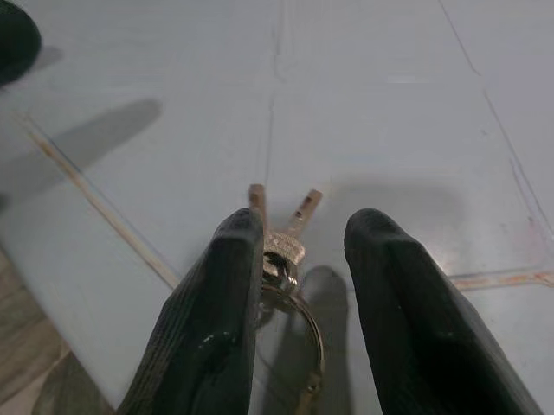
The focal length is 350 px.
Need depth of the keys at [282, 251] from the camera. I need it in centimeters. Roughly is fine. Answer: Roughly 12 centimeters
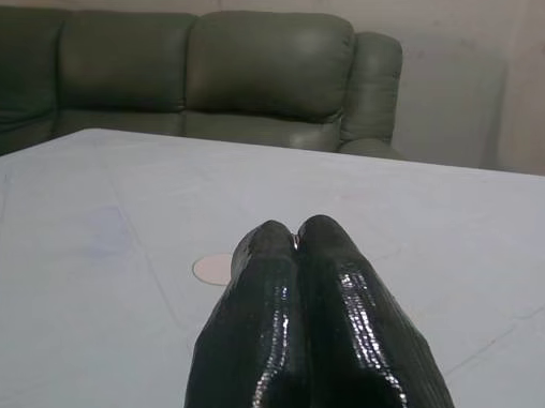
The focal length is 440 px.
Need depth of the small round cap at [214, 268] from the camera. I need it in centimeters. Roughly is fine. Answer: Roughly 33 centimeters
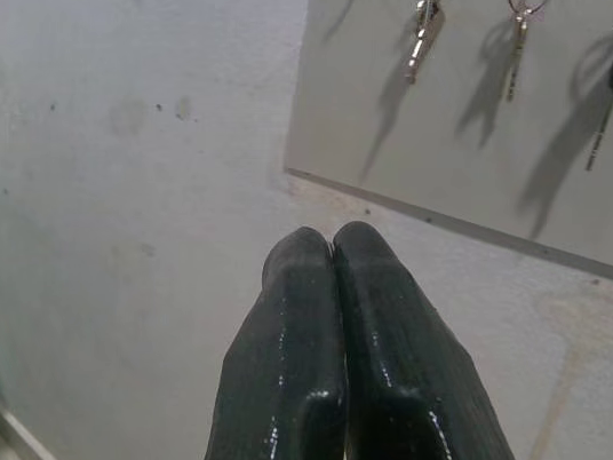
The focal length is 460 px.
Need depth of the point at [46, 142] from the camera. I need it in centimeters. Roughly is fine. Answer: Roughly 67 centimeters
